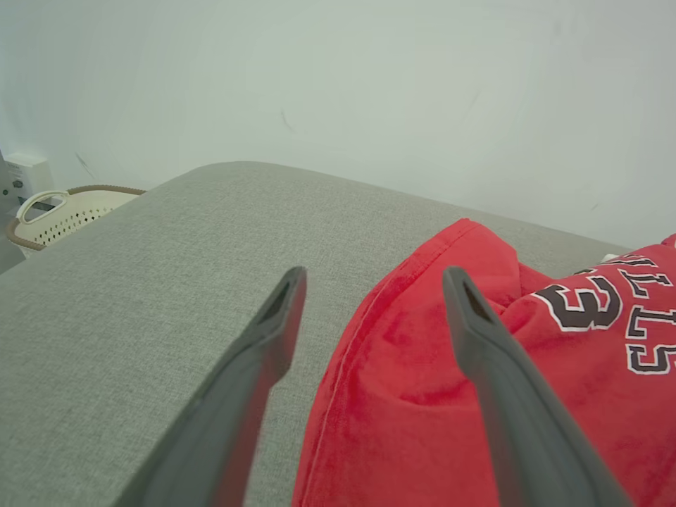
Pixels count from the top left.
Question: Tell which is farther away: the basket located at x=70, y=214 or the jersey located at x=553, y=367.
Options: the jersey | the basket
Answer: the basket

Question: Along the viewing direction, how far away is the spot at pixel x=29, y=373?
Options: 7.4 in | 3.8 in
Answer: 7.4 in

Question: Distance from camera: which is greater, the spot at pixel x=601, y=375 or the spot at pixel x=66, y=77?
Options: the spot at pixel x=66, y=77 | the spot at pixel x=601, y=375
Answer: the spot at pixel x=66, y=77

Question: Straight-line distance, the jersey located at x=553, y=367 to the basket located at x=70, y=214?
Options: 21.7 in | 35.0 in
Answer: 35.0 in

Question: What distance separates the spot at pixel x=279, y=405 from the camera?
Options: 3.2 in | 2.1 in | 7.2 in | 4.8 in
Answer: 7.2 in

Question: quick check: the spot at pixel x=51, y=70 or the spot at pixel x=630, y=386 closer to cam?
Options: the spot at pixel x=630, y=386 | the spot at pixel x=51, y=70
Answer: the spot at pixel x=630, y=386

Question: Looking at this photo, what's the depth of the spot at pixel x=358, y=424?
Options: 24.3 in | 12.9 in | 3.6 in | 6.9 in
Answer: 6.9 in

